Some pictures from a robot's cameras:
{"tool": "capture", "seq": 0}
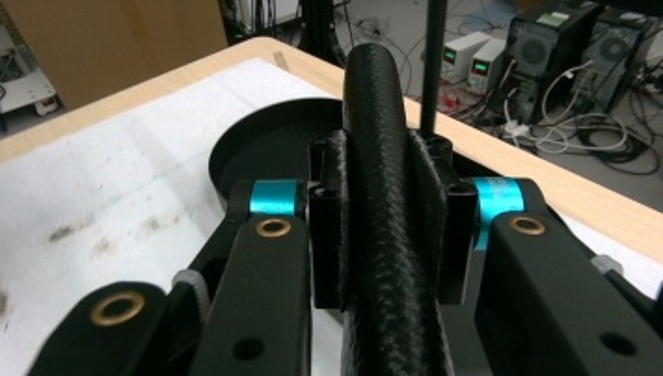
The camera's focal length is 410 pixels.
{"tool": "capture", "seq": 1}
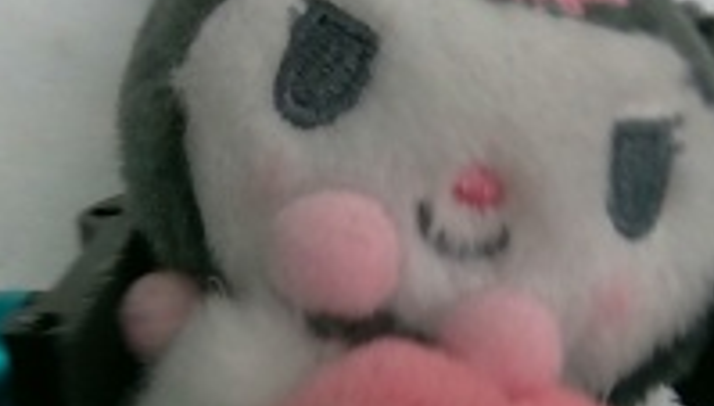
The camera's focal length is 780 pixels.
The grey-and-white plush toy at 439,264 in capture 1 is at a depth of 6.2 centimeters.
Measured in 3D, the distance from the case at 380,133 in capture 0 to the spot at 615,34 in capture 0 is 154.5 centimeters.
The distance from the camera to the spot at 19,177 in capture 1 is 10.9 centimeters.
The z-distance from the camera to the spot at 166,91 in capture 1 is 6.9 centimeters.
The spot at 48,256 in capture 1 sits 10.4 centimeters from the camera.
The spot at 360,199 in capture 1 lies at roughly 6.2 centimeters from the camera.
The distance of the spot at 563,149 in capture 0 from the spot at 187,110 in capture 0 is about 132.4 centimeters.
